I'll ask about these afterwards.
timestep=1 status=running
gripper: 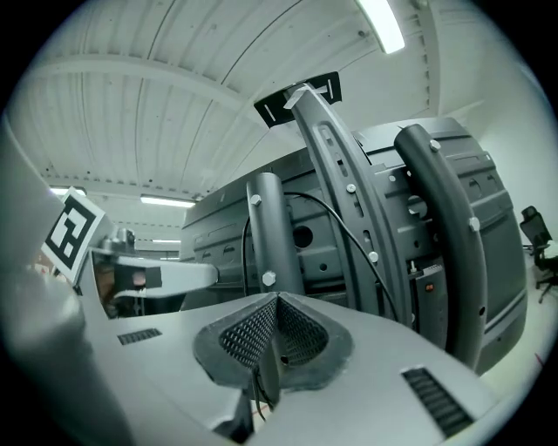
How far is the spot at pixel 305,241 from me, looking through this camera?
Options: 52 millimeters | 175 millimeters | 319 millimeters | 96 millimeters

175 millimeters

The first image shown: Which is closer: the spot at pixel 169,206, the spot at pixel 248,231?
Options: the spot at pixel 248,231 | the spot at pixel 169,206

the spot at pixel 248,231

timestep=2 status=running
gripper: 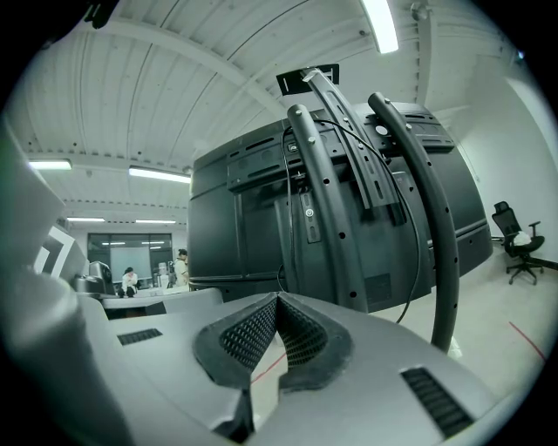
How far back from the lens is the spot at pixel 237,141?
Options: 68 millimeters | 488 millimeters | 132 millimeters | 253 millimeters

488 millimeters

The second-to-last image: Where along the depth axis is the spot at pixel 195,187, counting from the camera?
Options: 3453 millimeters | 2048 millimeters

2048 millimeters

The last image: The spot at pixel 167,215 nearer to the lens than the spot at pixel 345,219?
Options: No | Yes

No

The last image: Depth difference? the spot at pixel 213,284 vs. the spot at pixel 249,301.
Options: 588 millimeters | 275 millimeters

275 millimeters

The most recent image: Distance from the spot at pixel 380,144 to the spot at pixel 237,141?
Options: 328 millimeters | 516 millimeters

516 millimeters

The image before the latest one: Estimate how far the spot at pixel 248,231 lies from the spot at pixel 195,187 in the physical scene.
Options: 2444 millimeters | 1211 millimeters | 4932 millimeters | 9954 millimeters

2444 millimeters

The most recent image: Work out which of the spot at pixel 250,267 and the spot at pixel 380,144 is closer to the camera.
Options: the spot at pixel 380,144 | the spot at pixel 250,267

the spot at pixel 380,144

